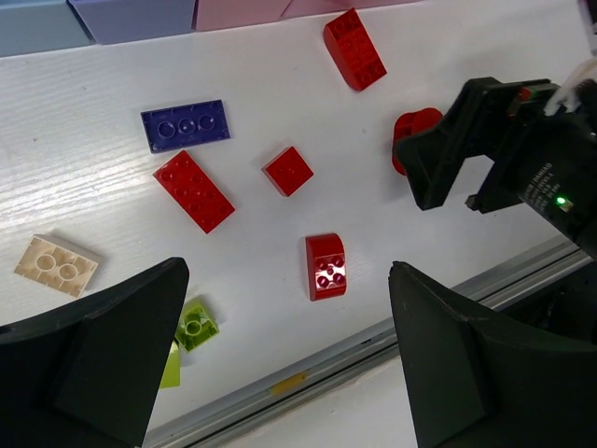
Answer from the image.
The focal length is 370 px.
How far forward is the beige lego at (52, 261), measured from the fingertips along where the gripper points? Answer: 6.6 centimeters along the approach axis.
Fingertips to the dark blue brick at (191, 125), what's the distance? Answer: 19.4 centimeters, roughly.
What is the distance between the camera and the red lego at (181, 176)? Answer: 28.9 centimeters, roughly.
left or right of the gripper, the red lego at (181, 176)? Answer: Left, I think.
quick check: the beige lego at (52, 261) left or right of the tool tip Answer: It's left for the beige lego at (52, 261).
